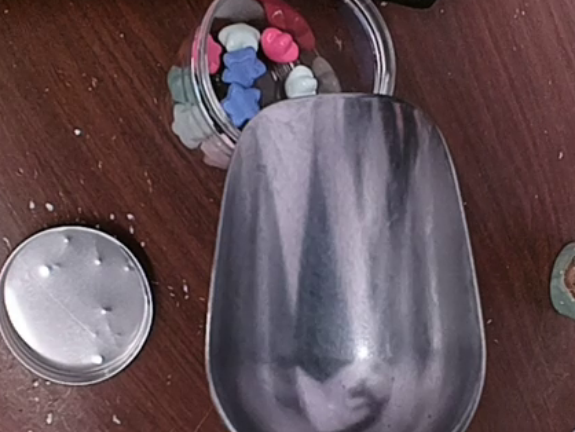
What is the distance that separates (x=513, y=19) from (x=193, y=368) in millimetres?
372

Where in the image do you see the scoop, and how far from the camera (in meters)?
(341, 299), 0.097 meters

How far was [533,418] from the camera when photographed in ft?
1.330

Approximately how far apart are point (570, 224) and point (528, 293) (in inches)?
3.45

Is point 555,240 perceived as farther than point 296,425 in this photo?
Yes

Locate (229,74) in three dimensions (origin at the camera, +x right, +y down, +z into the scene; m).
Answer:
(-0.033, -0.076, 0.246)

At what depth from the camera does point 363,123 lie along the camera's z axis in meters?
0.117

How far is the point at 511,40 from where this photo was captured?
1.142ft

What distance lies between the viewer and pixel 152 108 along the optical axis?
0.811 feet

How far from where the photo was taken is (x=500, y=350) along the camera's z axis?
1.217ft

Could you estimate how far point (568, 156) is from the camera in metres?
0.389

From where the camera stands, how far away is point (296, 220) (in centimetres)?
10.7

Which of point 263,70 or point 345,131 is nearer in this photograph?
point 345,131

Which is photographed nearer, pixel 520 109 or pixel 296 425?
pixel 296 425

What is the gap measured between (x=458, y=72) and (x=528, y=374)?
0.294 metres

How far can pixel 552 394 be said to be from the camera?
1.361 feet

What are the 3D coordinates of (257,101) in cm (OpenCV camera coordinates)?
(-1.7, -6.3, 25.3)
